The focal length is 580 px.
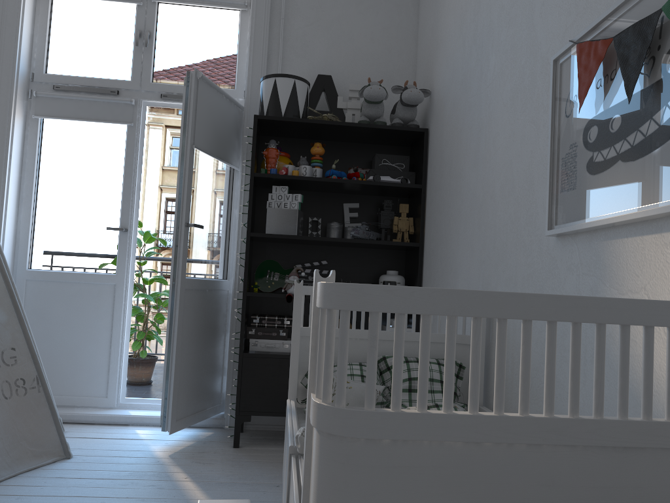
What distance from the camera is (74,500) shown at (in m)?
2.08

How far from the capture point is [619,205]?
1230 millimetres

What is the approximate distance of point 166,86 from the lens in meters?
3.45

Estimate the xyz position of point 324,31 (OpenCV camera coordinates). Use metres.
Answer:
(-0.06, -1.33, 3.43)

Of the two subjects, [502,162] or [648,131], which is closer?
[648,131]

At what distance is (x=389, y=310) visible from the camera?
673 mm

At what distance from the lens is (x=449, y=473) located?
67 cm

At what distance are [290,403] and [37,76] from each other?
2.69 metres

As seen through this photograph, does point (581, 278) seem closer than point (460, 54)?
Yes

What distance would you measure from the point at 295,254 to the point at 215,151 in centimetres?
71

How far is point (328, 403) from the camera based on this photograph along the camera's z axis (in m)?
0.69

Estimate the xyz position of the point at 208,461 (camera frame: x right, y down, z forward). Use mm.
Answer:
(-574, 929, 2630)

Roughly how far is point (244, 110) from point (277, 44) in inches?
17.4

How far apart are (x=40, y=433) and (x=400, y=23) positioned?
2.90 meters

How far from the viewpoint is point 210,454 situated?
2731 mm

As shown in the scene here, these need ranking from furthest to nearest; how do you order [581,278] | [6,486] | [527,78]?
[6,486] > [527,78] > [581,278]

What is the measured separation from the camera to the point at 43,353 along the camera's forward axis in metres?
3.31

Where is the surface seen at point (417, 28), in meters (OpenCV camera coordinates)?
(0.49, -1.37, 3.49)

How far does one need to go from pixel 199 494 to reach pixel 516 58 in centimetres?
194

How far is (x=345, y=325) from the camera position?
0.68 m

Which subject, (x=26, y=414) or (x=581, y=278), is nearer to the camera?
(x=581, y=278)

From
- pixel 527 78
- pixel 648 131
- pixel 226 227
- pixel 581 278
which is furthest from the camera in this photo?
pixel 226 227

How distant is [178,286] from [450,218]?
134cm
